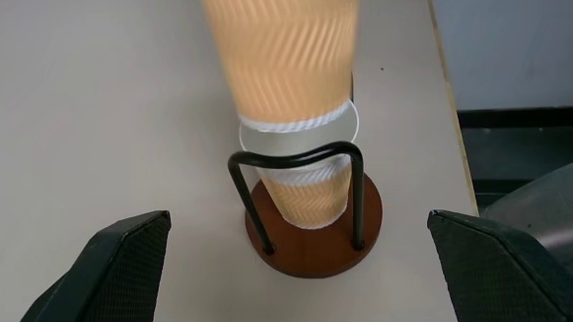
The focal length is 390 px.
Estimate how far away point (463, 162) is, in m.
0.304
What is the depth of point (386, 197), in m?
0.300
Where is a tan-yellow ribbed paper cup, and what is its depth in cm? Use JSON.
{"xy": [282, 12], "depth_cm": 13.9}
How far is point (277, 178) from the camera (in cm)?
21.8
